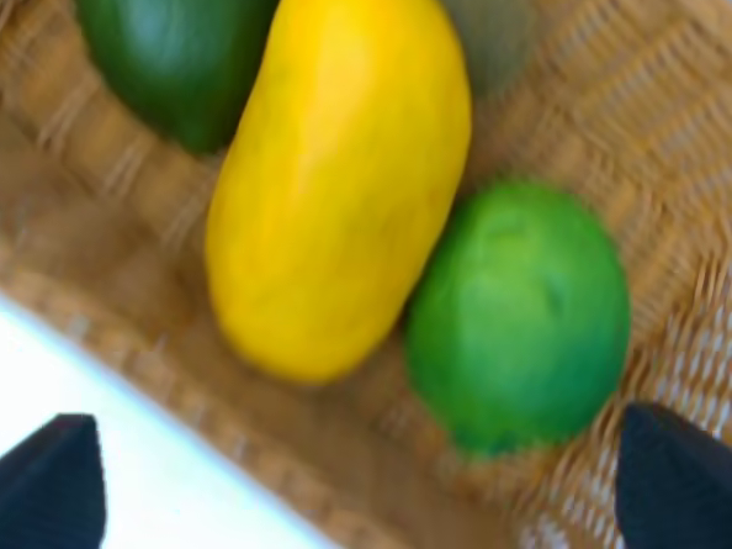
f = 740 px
### Which way is the bright green round fruit located at 521,315 from the fingertips, left or right, and how far? (Unit: cm) Round it.
Right 5 centimeters

### For this frame, decide whether the end effector is aligned with the yellow mango located at 338,167 to within 4 centimeters. (Y/N)
Y

### Along the approach axis only, how far from the fingertips to the dark green avocado located at 179,37? (Unit: cm) Round it.
10 centimeters

### Is the dark green avocado located at 179,37 located at the right of the gripper, in this picture? (Y/N)
N

### i need the depth for the bright green round fruit located at 521,315
(Unit: cm) Round it.
20 centimeters

### According to the camera on the gripper, do we move up or down to point at the dark green avocado located at 179,37?
Up

### How far does the TCP still need to travel forward to reach the level of the yellow mango located at 338,167? (Unit: cm) Round it.
8 centimeters

